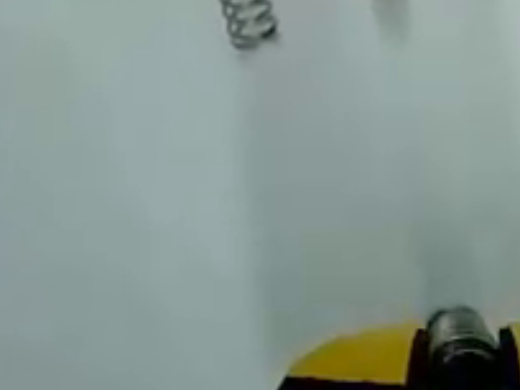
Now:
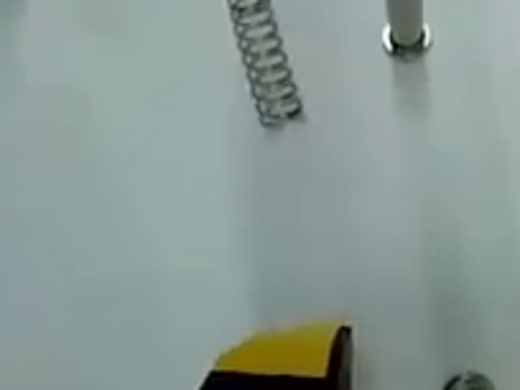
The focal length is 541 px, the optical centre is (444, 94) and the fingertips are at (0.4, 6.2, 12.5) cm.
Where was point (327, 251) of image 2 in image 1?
[305, 179]
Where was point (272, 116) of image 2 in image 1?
[245, 37]
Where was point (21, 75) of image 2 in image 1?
[0, 19]
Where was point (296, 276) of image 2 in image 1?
[274, 209]
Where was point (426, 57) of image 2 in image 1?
out of view
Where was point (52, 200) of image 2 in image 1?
[31, 144]
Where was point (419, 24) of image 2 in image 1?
out of view
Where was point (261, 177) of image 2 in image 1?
[236, 103]
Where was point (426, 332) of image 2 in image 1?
[410, 265]
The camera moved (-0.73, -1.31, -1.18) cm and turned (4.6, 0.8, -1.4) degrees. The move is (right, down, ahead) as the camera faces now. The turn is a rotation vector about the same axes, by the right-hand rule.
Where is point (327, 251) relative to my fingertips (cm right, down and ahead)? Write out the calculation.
In image 1: (305, 179)
Lens distortion: small
Corrected for the turn = (305, 179) rotated by (-4.6, -0.8, 1.4) degrees = (292, 221)
Shift in x = 292 - 327 = -35 px
Pixels from centre = 292 - 444 = -152 px
Depth = (focal length * move right - pixels from centre * move ahead) / shift = (541 * (-0.73) - (-152) * (-1.18)) / (-35) = (-394.93 - 179.36) / (-35) = -574.29 / (-35) = 16.4 cm
Right of the camera ~ -3.7 cm
Down from the camera ~ 5.0 cm
From the fingertips = (right, down, depth) - fingertips = (-3.7, 5.0, 16.4) - (0.4, 6.2, 12.5) = (-4.1, -1.2, 3.9) cm
If I closed now, would that point be between the fingertips? no
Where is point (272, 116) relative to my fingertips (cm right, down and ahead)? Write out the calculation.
In image 1: (245, 37)
Lens distortion: too large to triangulate
Depth ~ 17.7 cm
Right of the camera ~ -5.8 cm
Down from the camera ~ 0.8 cm
From the fingertips = (right, down, depth) - fingertips = (-5.8, 0.8, 17.7) - (0.4, 6.2, 12.5) = (-6.2, -5.4, 5.2) cm
If I closed now, would that point be between the fingertips? no
